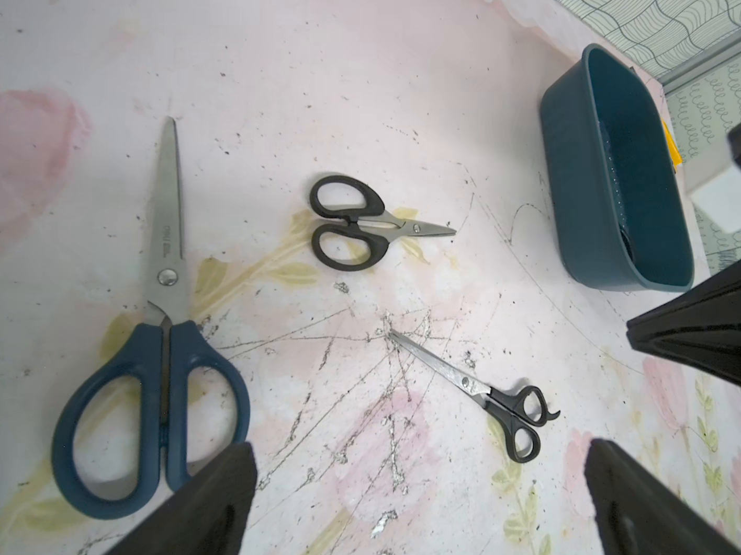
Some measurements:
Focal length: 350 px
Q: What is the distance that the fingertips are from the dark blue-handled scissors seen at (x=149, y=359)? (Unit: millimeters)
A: roughly 129 mm
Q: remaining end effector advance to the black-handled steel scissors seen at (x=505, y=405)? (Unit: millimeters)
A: Estimated 129 mm.
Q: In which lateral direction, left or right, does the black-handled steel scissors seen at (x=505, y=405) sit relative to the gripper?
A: Right.
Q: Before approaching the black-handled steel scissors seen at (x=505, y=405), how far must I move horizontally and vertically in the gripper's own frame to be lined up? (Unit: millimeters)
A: Move 64 mm right and 121 mm down.
